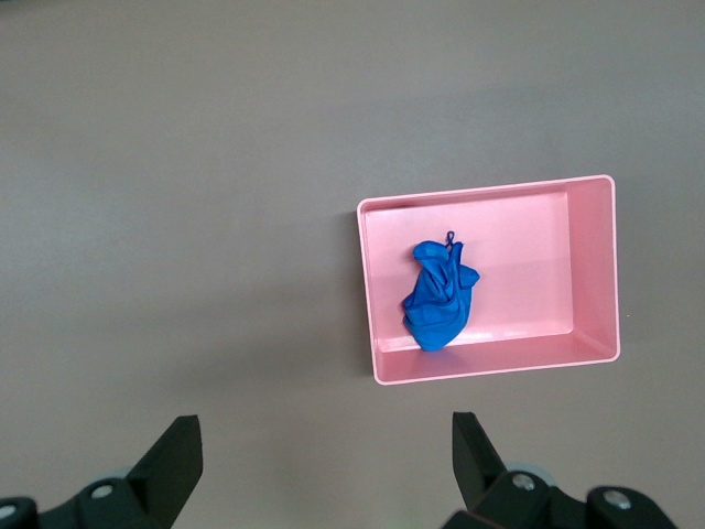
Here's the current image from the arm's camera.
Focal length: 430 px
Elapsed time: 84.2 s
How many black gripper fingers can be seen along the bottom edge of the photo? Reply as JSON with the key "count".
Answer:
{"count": 2}
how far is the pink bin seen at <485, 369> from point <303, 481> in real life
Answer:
13.8 inches
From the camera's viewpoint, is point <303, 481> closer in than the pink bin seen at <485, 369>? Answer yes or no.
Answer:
no
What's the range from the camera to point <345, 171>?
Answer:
24.4 inches
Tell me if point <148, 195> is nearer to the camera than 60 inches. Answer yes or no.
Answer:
yes
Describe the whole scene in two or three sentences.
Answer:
A pink rectangular bin sits on a plain surface, seen from above. Inside it, toward the left, is a crumpled blue item that looks like fabric. Parts of a black gripper reach in from the bottom of the view.
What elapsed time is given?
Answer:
The elapsed time is 84.2 s.
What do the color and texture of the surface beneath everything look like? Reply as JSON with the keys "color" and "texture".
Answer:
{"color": "gray", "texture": "smooth"}
